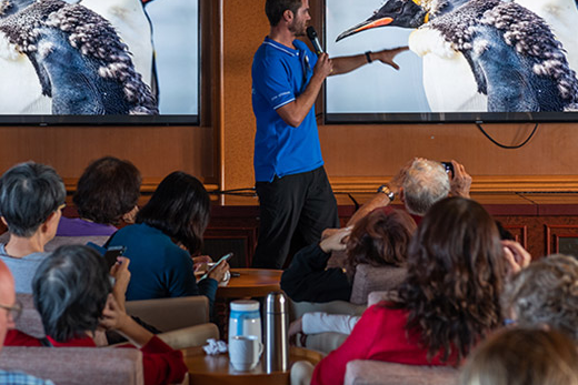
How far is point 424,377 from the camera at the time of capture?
146 inches

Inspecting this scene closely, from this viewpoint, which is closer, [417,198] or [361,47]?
[417,198]

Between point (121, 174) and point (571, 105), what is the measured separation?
4357mm

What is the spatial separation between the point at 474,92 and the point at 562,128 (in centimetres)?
61

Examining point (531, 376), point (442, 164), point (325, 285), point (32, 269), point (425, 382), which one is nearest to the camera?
point (531, 376)

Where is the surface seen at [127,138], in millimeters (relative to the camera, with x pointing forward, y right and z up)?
(10625, -980, 330)

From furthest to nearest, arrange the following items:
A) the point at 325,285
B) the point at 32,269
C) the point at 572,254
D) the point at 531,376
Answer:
the point at 572,254, the point at 325,285, the point at 32,269, the point at 531,376

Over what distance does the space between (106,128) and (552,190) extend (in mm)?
2720

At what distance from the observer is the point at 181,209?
6.14 meters

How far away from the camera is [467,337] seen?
3896 mm

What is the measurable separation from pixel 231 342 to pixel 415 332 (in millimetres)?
1126

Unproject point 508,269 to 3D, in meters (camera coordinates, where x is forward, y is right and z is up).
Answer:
(4.05, 0.51, -0.18)

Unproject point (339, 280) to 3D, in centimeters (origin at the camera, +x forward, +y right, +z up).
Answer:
(591, 17, -30)

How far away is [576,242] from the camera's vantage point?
969 centimetres

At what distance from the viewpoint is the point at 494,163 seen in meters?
10.7

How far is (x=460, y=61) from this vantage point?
10.5m

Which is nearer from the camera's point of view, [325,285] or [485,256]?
[485,256]

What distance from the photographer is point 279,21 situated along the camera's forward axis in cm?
861

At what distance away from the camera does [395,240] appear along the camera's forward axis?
5416mm

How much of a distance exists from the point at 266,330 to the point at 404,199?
1.78 m

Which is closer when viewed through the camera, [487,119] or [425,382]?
[425,382]

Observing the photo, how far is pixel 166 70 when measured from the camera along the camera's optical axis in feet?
34.5

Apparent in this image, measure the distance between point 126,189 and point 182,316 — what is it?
45.5 inches
